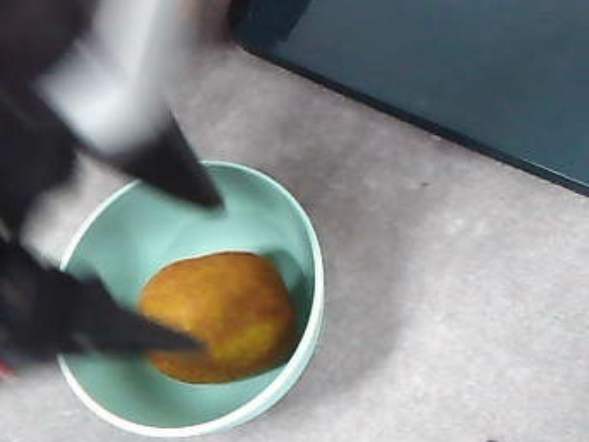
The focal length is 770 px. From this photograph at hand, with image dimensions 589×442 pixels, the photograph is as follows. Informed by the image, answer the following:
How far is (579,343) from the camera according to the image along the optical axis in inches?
12.65

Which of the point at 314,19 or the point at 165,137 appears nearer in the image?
the point at 165,137

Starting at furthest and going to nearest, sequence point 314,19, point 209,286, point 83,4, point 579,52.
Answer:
1. point 314,19
2. point 579,52
3. point 209,286
4. point 83,4

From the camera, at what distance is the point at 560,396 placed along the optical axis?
1.031 feet

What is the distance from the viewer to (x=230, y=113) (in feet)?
1.364

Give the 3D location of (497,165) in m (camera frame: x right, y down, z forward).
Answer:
(0.093, -0.025, 0.364)

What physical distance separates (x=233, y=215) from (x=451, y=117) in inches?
4.44

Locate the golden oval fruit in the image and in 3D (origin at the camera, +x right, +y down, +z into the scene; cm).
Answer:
(216,312), at (-3.2, 3.8, 31.7)

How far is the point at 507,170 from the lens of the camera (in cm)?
36.2

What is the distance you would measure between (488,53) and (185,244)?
17.2cm

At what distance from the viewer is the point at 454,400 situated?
32.3 centimetres

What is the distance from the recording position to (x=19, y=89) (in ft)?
0.547

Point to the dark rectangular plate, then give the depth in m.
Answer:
(523, 28), 0.388 m

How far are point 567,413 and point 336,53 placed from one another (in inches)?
8.27

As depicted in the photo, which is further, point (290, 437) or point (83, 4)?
point (290, 437)

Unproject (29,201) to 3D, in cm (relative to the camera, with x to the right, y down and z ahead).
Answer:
(-7.0, -0.5, 20.1)

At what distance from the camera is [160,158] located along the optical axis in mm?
206

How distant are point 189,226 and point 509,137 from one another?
15.4 cm

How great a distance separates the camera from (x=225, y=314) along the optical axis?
12.47 inches

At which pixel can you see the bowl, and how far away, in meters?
(285, 244), 0.356 meters
